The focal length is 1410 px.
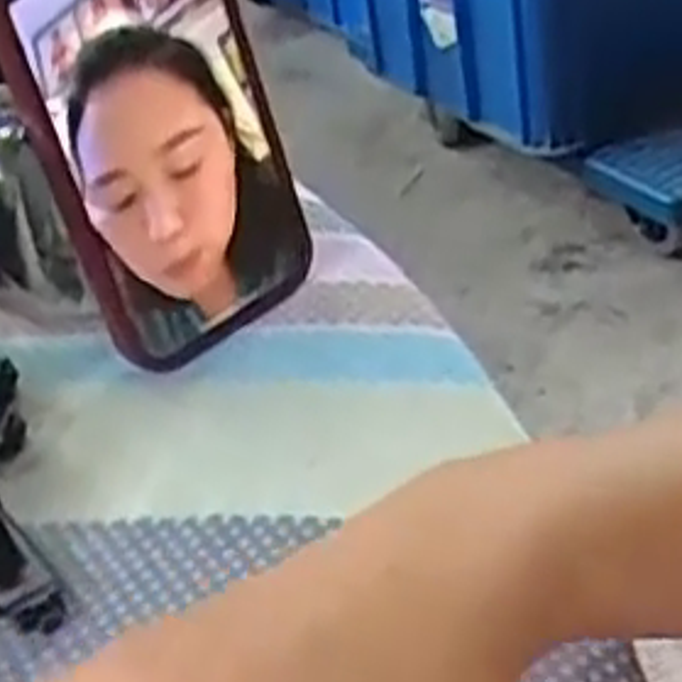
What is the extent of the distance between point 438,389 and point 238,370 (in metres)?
0.06

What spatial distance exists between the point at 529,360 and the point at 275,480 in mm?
1369

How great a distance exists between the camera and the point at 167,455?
0.41 meters

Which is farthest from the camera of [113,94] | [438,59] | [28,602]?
[438,59]

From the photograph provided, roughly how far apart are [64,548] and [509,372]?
1388 mm

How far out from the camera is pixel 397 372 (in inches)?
16.89

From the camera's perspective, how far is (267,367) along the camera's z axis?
44.0 cm

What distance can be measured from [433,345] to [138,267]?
9.3 cm

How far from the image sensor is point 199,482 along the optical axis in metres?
0.40

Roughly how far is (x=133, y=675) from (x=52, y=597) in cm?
12.2

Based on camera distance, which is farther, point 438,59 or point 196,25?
point 438,59

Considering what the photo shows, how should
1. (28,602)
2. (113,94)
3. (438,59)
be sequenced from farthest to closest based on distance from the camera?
(438,59) > (113,94) > (28,602)

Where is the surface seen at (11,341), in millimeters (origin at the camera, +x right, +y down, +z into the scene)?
(-109, 0, 464)

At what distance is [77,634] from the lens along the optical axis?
1.174 feet

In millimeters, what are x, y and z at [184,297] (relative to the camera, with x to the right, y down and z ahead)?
(-49, -14, 437)

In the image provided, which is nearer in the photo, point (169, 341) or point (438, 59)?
point (169, 341)

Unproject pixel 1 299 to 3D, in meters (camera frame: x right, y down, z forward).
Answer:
(-0.116, -0.014, 0.479)

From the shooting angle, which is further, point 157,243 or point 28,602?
point 157,243

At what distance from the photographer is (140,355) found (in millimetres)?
439

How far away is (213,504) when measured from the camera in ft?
1.28

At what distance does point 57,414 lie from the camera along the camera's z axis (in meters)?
0.43

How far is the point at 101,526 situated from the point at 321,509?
0.06 metres

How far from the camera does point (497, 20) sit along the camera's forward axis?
1.81 meters
